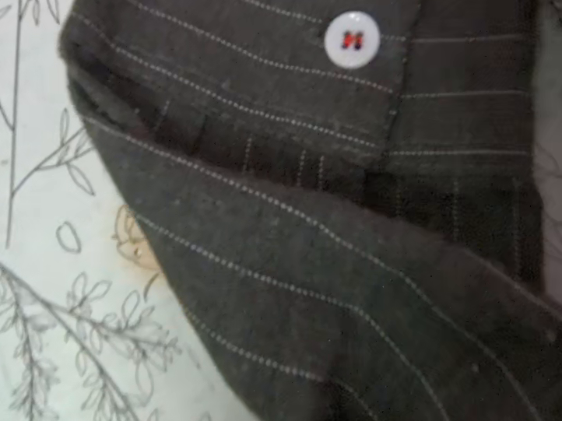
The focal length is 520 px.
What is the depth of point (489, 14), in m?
0.111
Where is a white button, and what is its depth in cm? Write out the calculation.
Location: (353, 38)
Edges: (352, 11), (352, 68)
Span in the image = 68 - 11 = 57 px
True span ≈ 1.2 cm
Depth = focal length · true span / span in the image = 520 · 1.2 / 57 = 10.9 cm
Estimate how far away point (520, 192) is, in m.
0.105
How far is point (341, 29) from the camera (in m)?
0.110
